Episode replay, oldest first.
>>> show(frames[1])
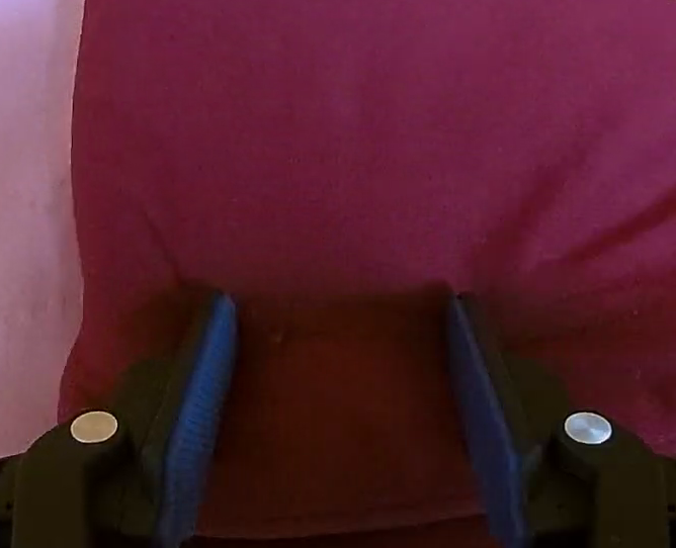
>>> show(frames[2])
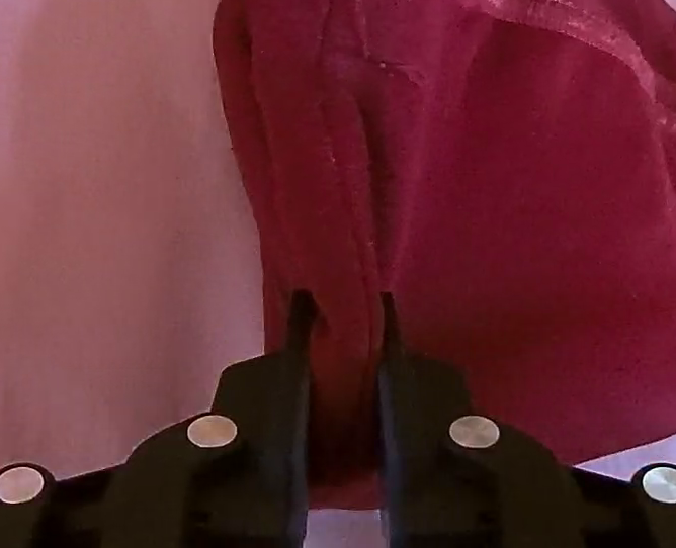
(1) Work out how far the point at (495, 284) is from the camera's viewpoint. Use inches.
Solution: 7.2 in
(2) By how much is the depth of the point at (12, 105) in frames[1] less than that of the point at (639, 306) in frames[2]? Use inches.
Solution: 1.8 in
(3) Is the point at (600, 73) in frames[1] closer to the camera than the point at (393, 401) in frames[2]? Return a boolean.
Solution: false
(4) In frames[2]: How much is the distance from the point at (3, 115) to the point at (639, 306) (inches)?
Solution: 8.4 in
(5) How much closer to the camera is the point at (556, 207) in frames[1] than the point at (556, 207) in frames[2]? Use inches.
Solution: 2.4 in
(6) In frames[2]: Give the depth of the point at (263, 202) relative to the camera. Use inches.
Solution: 5.9 in
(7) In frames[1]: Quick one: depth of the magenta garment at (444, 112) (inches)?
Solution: 5.9 in
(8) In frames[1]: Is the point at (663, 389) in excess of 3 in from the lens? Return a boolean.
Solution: true
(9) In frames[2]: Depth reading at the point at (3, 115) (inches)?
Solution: 5.5 in
